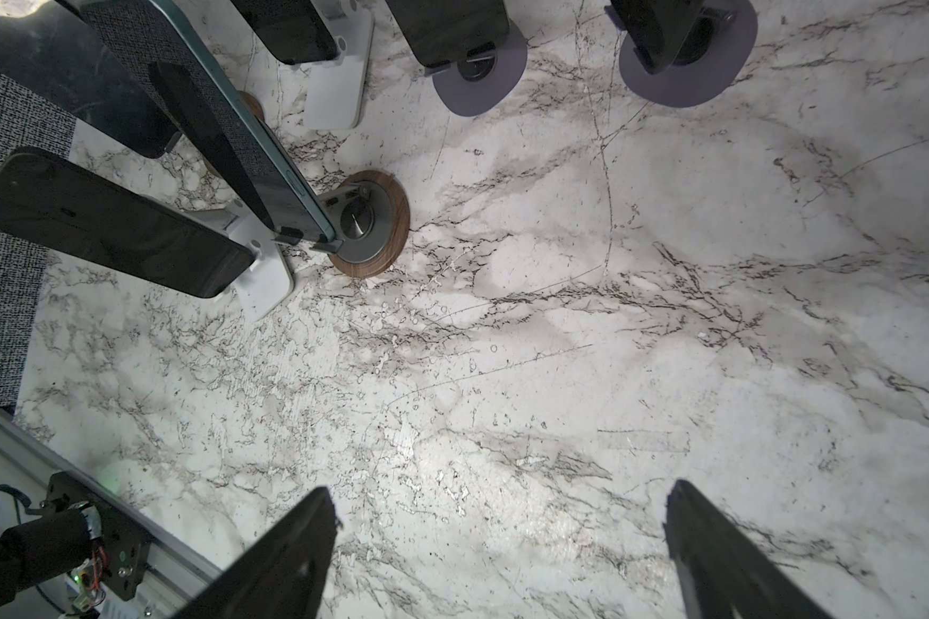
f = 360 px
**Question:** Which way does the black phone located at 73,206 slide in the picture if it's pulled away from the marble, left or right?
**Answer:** left

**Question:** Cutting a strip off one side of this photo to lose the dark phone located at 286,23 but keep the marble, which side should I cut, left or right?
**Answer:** left

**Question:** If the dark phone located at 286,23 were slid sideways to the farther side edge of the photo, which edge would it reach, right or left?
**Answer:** right

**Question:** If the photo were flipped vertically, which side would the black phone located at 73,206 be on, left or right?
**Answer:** left

